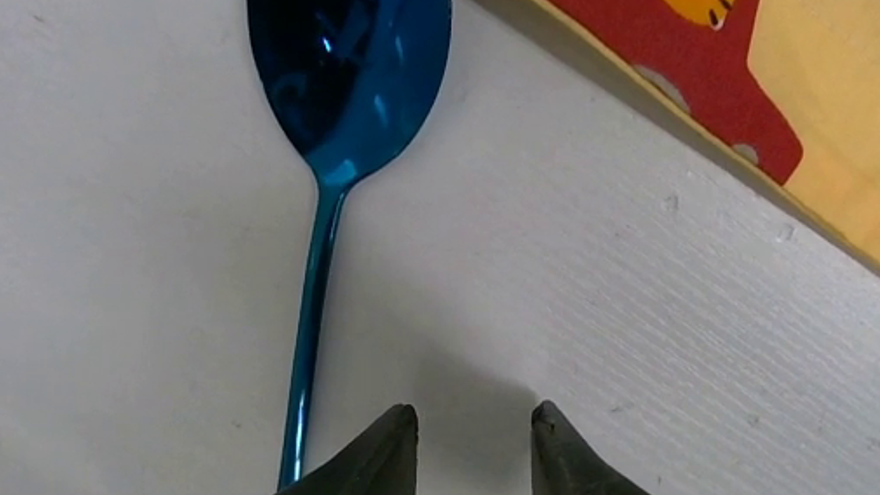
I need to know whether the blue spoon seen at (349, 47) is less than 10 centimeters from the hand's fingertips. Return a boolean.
True
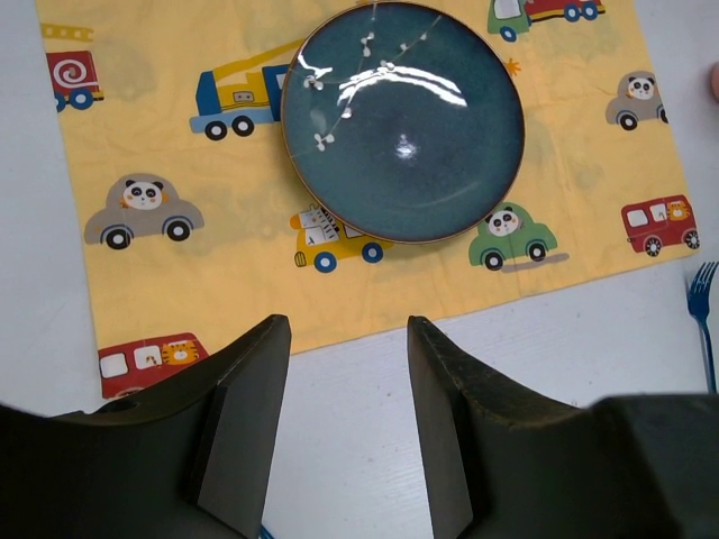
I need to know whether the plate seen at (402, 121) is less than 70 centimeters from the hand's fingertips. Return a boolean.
True
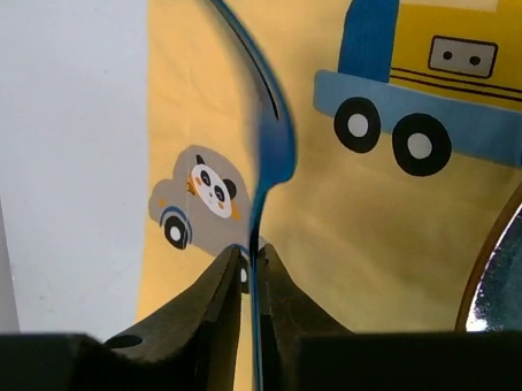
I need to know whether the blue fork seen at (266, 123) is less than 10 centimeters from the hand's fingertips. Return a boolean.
True
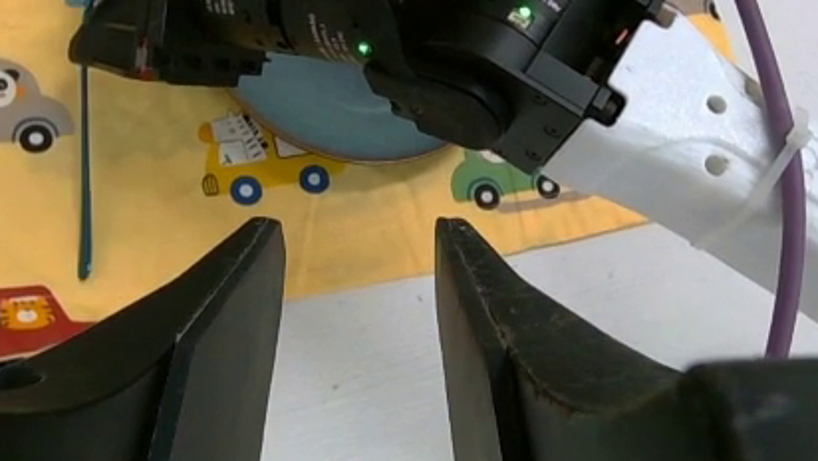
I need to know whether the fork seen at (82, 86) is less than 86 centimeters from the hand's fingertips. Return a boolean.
True
